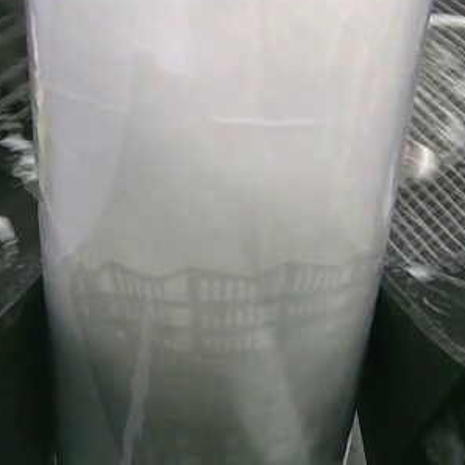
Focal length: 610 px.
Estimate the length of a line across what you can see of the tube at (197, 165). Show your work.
Real span ≈ 5.5 cm
Endpoints: (39, 165), (400, 165)
Span in pixels = 400 - 39 = 361 px
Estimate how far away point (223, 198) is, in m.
0.079
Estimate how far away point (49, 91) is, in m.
0.085
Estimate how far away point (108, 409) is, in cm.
9.6
